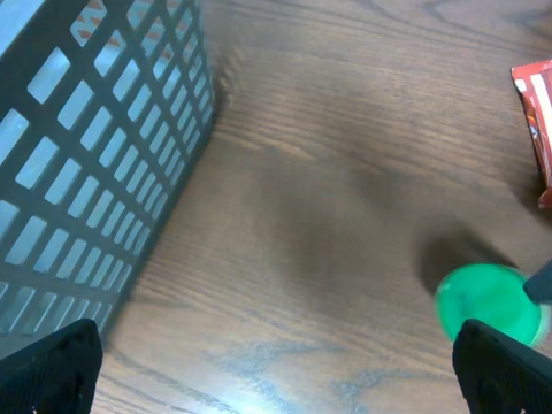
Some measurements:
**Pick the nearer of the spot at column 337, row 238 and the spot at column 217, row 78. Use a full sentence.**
Out of the spot at column 337, row 238 and the spot at column 217, row 78, closest to the camera is the spot at column 337, row 238.

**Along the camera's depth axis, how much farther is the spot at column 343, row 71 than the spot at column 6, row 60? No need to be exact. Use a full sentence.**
The depth of the spot at column 343, row 71 exceeds that of the spot at column 6, row 60 by 30 cm.

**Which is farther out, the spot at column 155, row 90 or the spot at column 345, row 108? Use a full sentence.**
Between the spot at column 155, row 90 and the spot at column 345, row 108, the object deeper in the scene is the spot at column 345, row 108.

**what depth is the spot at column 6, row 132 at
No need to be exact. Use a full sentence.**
The spot at column 6, row 132 lies at roughly 16 cm from the camera.

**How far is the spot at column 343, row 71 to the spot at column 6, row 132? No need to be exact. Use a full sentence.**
Going straight from the spot at column 343, row 71 to the spot at column 6, row 132 covers 37 cm.

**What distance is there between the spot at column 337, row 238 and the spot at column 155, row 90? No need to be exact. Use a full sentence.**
From the spot at column 337, row 238 to the spot at column 155, row 90 it is 22 cm.

